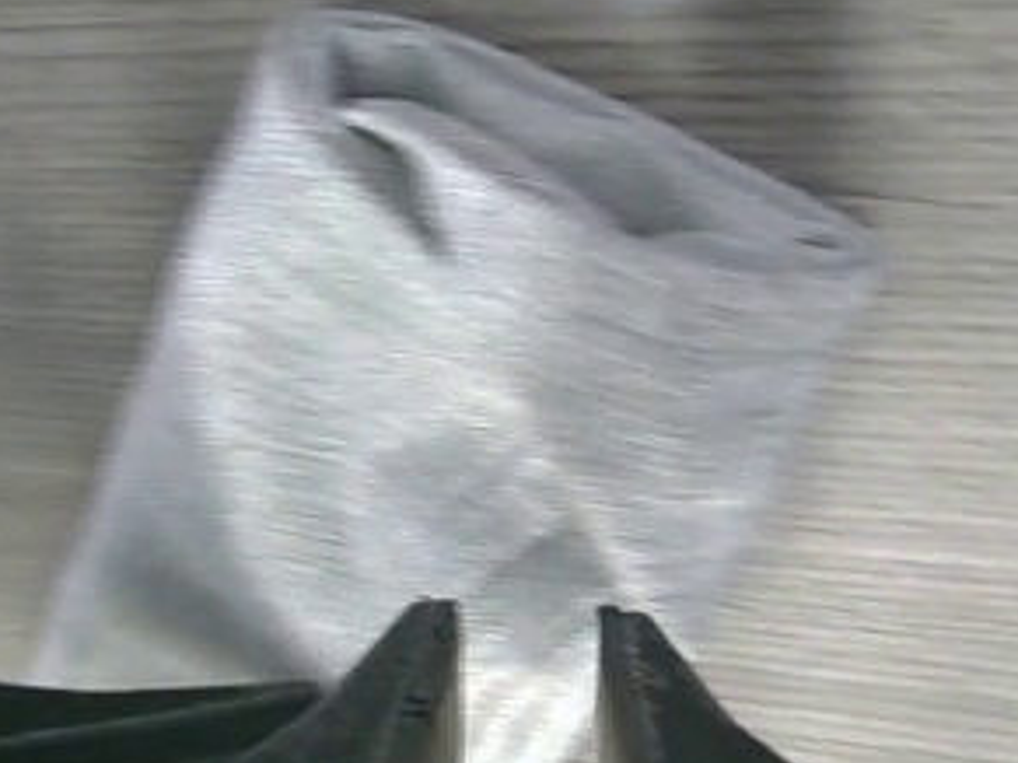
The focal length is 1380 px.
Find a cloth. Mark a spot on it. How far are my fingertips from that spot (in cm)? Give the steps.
Where the fingertips would meet: pixel (521, 640), depth ≈ 14.9 cm
Cloth: pixel (491, 351), depth ≈ 18.1 cm
Ahead = object depth - fingertip depth = 18.1 - 14.9 = 3.2 cm
Right of the fingertips ≈ -0.5 cm
Down from the fingertips ≈ -3.4 cm
Total distance = sqrt(ahead^2 + right^2 + down^2) = sqrt(3.2^2 + (-0.5)^2 + (-3.4)^2) = 4.7 cm
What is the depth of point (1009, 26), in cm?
15.8
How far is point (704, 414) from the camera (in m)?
0.182
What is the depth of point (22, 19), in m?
0.196
